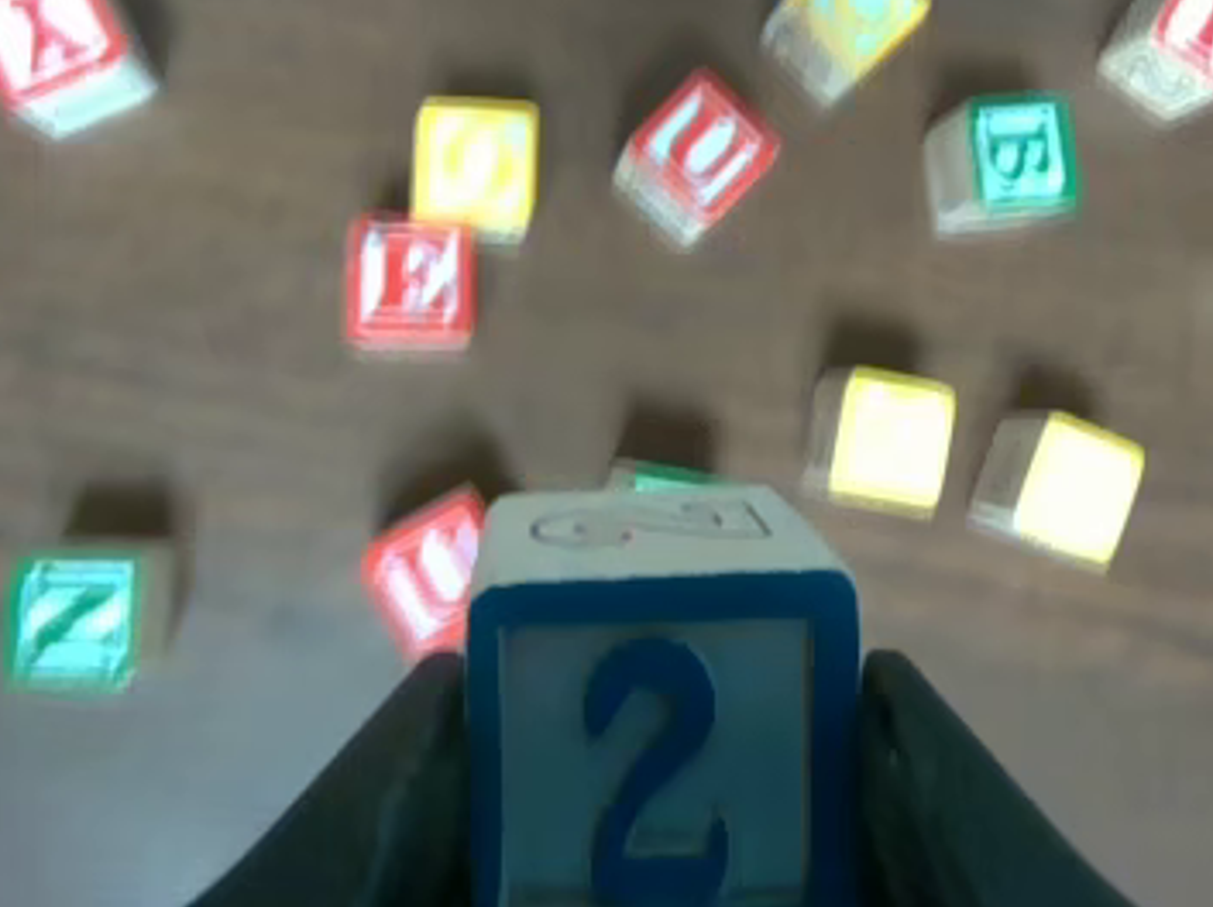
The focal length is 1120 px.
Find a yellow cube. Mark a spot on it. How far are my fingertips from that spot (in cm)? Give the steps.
Where the fingertips would meet: at (633, 720), depth ≈ 9.5 cm
Yellow cube: at (472, 132), depth ≈ 27.9 cm
Ahead = object depth − fingertip depth = 27.9 − 9.5 = 18.4 cm
Right of the fingertips ≈ -4.2 cm
Down from the fingertips ≈ -8.2 cm
Distance = √(ahead² + right² + down²) = √(18.4² + (-4.2)² + (-8.2)²) = 20.6 cm
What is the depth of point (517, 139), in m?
0.280
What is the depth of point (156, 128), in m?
0.298
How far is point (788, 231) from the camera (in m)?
0.321
